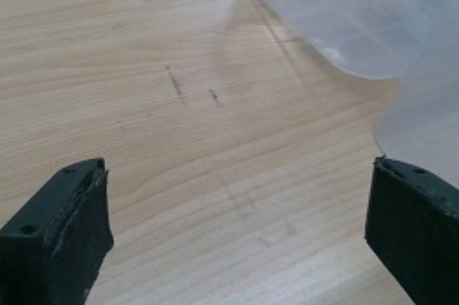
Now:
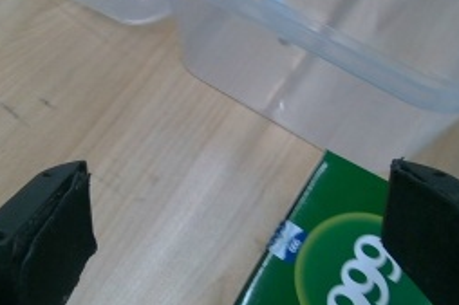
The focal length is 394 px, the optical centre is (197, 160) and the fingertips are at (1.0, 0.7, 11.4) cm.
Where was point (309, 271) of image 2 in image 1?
out of view
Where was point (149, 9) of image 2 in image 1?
[371, 66]
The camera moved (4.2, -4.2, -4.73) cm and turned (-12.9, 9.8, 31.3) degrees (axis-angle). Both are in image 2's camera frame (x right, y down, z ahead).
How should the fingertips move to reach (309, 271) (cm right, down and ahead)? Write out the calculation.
In image 1: out of view, so can't triangulate
Estimated depth: about 15.4 cm
Right of the camera = (x - centre x) * depth / focal length = (309 - 197) * 15.4 / 394 = 4.4 cm
Down from the camera = (y - centre y) * depth / focal length = (271 - 160) * 15.4 / 394 = 4.3 cm
From the fingertips = (right, down, depth) - fingertips = (4.4, 4.3, 15.4) - (1.0, 0.7, 11.4) = (3.4, 3.6, 4.0) cm
Between the fingers? no
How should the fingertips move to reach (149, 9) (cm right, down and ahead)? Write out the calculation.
In image 1: (371, 66)
Lens distortion: small
Without the rotation = (371, 66) rotated by (12.9, -9.8, -31.3) degrees = (211, -90)
Parallax in y = -90 - 9 = -99 px
Pixels from centre = -90 - 160 = -250 px
Depth = (focal length * move down - pixels from centre * move ahead) / parallax = (394 * (-4.2) - (-250) * (-4.73)) / (-99) = (-1654.8 - 1182.5) / (-99) = -2837.3 / (-99) = 28.7 cm
Right of the camera = (x - centre x) * depth / focal length = (149 - 197) * 28.7 / 394 = -3.5 cm
Down from the camera = (y - centre y) * depth / focal length = (9 - 160) * 28.7 / 394 = -11.0 cm
From the fingertips = (right, down, depth) - fingertips = (-3.5, -11.0, 28.7) - (1.0, 0.7, 11.4) = (-4.5, -11.7, 17.3) cm
Between the fingers? no
